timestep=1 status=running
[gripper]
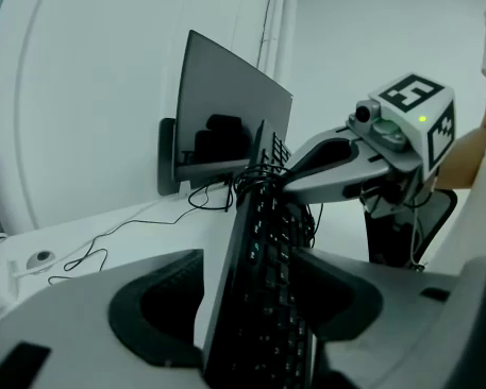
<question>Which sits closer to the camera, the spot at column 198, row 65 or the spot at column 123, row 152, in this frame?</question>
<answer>the spot at column 198, row 65</answer>
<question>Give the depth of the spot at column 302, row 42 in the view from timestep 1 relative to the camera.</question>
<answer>around 0.760 m</answer>
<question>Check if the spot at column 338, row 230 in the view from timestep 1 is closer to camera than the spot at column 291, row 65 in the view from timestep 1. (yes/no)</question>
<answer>yes</answer>
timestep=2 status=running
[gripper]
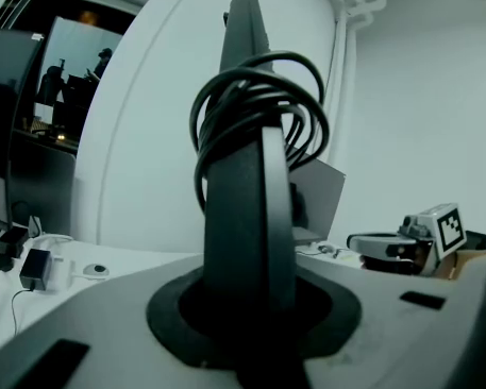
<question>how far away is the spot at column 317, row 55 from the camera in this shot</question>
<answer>around 0.772 m</answer>
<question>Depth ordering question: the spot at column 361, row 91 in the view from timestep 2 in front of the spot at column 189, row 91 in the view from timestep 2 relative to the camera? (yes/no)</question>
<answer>no</answer>
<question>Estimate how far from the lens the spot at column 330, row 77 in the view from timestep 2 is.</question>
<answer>around 0.854 m</answer>
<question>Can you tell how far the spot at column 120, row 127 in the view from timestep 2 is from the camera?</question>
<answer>around 0.406 m</answer>
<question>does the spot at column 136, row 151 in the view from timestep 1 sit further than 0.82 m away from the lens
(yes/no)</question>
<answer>no</answer>
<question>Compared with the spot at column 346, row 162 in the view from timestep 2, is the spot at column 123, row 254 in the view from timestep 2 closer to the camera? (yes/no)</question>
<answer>yes</answer>
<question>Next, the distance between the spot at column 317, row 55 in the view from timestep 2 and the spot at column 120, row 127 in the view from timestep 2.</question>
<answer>around 1.211 m</answer>
